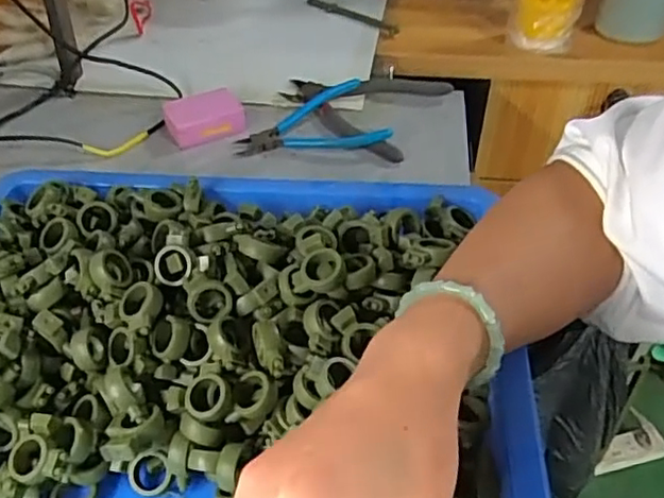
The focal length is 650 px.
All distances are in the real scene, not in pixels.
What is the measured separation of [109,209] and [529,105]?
1.915ft

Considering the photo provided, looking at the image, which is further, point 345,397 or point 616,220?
point 616,220

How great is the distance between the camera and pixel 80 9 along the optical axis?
0.829 m

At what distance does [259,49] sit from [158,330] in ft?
1.637

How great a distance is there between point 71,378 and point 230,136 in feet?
1.128

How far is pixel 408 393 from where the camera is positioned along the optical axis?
0.248 meters

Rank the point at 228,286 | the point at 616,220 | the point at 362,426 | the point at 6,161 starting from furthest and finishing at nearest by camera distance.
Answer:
the point at 6,161
the point at 228,286
the point at 616,220
the point at 362,426

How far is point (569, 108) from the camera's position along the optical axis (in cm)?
84.8

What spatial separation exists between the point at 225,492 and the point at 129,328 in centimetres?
10.9

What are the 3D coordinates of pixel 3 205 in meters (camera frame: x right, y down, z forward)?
(-0.236, -0.031, 0.454)

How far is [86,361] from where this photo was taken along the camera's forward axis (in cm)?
37.8

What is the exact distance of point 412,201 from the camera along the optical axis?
0.463 metres

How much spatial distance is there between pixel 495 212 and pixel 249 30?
21.59 inches

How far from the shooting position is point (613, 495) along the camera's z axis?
123.8cm

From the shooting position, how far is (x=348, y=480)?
8.69 inches

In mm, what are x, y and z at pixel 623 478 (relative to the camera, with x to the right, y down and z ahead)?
(546, 436, 1235)

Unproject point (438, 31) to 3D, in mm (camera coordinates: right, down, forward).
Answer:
(130, -270, 826)

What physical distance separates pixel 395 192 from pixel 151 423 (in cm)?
23.0

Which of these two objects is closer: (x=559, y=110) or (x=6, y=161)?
(x=6, y=161)

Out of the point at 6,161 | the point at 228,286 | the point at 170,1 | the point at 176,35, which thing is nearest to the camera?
the point at 228,286

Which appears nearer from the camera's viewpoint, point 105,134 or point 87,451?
point 87,451

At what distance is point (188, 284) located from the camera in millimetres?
383

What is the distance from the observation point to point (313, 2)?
2.934 feet
